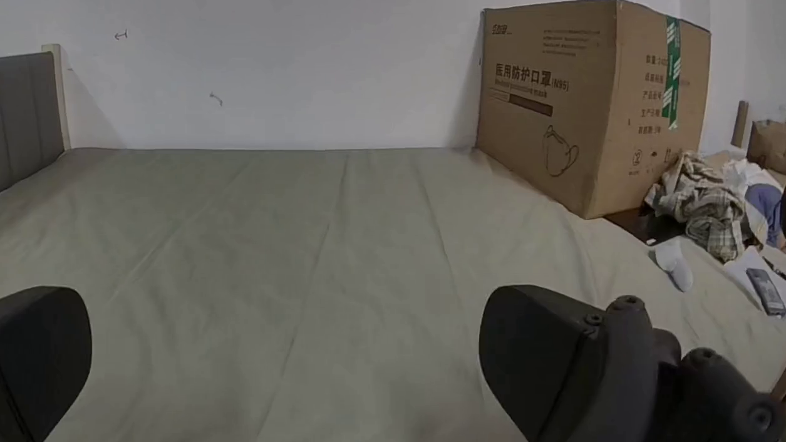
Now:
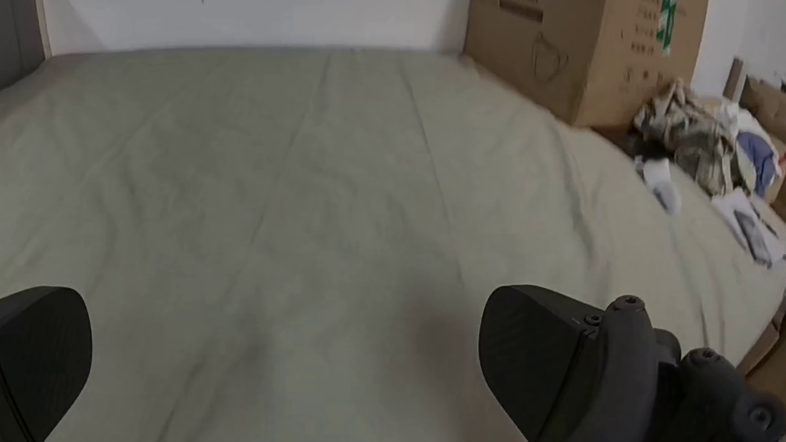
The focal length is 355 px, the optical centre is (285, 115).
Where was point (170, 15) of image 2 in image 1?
[189, 116]
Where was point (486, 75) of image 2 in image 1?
[499, 170]
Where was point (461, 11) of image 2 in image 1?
[472, 106]
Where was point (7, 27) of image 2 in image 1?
[28, 117]
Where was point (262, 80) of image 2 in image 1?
[282, 189]
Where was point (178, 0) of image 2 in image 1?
[197, 102]
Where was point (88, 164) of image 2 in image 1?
[115, 277]
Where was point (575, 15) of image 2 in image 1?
[584, 108]
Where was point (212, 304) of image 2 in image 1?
[247, 424]
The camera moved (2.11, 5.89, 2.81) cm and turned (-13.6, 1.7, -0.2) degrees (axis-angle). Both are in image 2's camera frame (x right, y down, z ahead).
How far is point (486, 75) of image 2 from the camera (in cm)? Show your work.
In image 1: (499, 170)
Lens distortion: too large to triangulate
Depth by eye ≈ 92.6 cm
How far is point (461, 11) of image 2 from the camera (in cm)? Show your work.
In image 1: (472, 106)
Lens distortion: too large to triangulate
Depth by eye ≈ 111.8 cm
